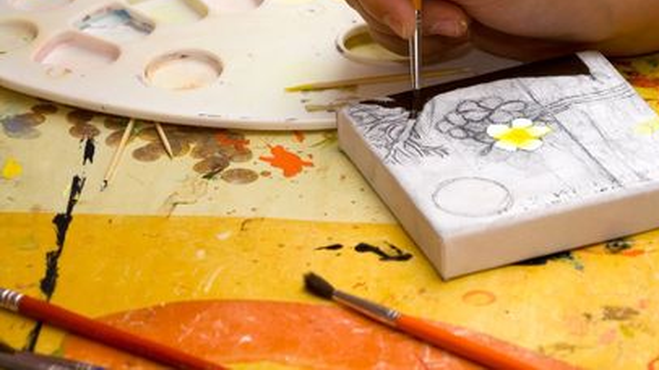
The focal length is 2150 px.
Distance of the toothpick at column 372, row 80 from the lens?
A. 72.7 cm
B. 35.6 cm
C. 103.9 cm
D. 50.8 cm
A
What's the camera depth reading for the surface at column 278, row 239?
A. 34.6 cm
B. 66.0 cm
B
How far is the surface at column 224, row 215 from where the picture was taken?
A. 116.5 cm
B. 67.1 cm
B
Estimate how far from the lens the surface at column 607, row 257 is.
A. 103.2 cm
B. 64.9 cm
B
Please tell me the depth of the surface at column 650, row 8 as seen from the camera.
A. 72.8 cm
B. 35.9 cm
A
